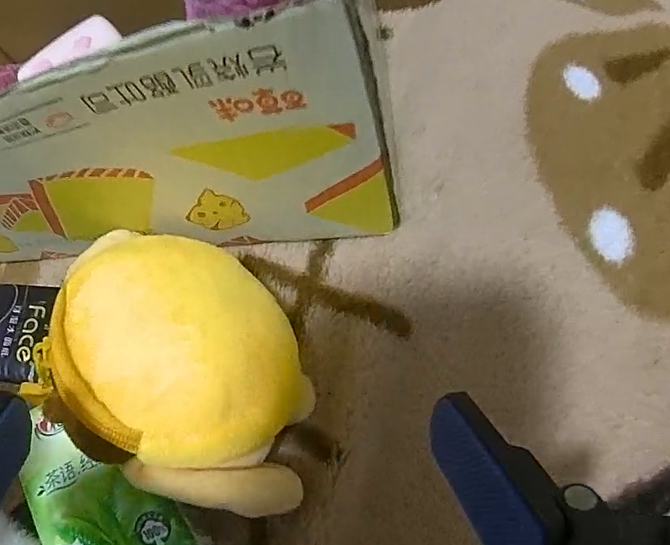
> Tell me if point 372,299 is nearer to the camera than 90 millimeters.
No
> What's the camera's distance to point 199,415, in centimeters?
Around 12.1 centimeters.
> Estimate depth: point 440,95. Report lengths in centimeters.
Roughly 20.9 centimeters.
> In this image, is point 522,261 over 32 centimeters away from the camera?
No
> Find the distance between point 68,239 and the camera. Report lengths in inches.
Point 68,239 sits about 7.6 inches away.
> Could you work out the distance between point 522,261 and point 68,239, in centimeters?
Roughly 19.2 centimeters in a straight line.
